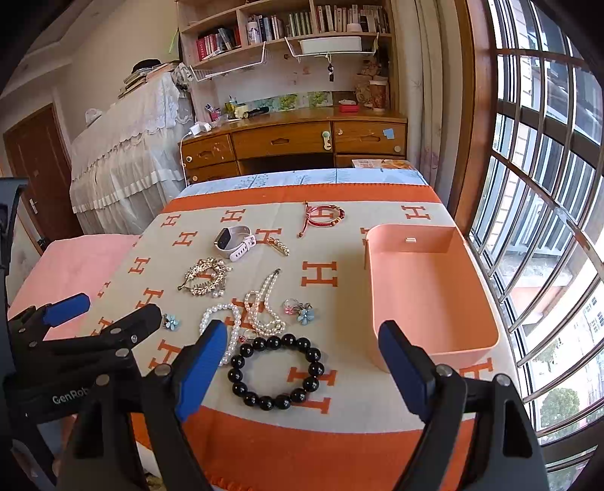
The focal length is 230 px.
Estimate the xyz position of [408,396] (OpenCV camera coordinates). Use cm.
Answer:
(4.1, 5.3, 7.1)

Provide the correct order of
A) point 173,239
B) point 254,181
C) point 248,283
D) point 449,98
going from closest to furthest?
point 248,283 → point 173,239 → point 254,181 → point 449,98

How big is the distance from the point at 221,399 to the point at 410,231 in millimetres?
298

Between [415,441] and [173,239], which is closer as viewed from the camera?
[415,441]

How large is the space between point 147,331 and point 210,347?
59 mm

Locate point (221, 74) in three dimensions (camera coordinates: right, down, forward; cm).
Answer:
(-47.4, -107.9, 95.5)

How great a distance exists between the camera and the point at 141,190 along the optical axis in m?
1.144

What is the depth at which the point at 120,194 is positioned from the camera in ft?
3.848

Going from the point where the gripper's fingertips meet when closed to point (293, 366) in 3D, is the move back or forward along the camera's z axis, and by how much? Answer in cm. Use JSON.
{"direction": "forward", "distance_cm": 8.3}

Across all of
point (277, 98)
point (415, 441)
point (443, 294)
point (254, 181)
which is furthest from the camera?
point (277, 98)

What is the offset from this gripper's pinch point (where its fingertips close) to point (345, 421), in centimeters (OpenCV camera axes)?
(3.7, 10.5, 3.6)

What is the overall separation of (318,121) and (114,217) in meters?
1.578

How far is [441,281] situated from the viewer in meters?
0.256

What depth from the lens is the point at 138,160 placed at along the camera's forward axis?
1.021 meters

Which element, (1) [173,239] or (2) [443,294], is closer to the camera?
(2) [443,294]

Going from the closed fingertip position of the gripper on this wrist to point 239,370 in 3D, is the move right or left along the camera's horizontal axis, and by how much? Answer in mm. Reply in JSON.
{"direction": "left", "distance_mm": 64}

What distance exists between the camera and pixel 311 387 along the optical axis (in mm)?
185

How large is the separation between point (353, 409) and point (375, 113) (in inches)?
45.43

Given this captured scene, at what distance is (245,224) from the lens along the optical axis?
0.409m

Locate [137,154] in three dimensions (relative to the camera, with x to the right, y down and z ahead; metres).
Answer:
(-0.986, -0.631, 1.011)

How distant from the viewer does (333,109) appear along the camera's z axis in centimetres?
107.9

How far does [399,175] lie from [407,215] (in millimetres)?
186

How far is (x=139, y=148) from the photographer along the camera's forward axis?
1.005 metres

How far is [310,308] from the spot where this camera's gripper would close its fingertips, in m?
0.128

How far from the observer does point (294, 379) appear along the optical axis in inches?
7.95

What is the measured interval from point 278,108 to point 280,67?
299 millimetres

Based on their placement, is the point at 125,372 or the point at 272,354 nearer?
the point at 125,372
